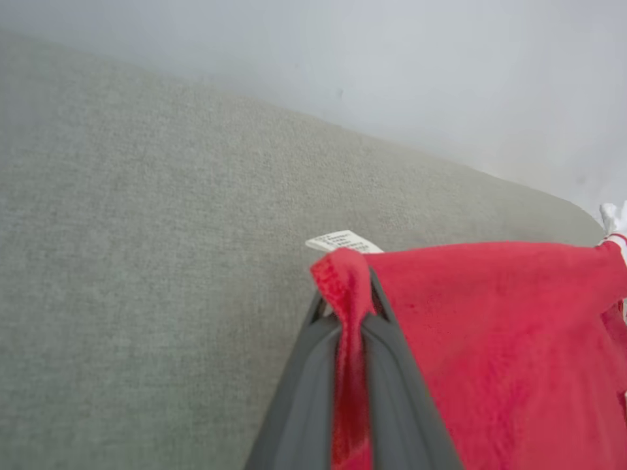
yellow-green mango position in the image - can't see any yellow-green mango
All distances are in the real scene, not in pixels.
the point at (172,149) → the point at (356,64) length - 379 mm
